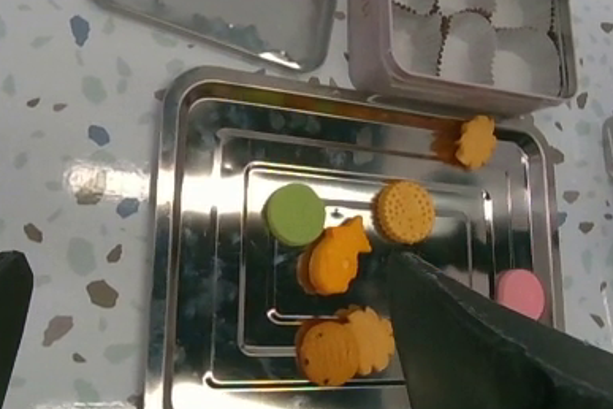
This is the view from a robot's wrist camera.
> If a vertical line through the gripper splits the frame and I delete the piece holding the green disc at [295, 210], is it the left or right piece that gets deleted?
right
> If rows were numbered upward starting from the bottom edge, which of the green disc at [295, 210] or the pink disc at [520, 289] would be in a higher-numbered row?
the green disc
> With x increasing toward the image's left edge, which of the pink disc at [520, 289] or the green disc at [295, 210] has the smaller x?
the pink disc
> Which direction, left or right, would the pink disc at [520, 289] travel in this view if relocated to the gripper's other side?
left
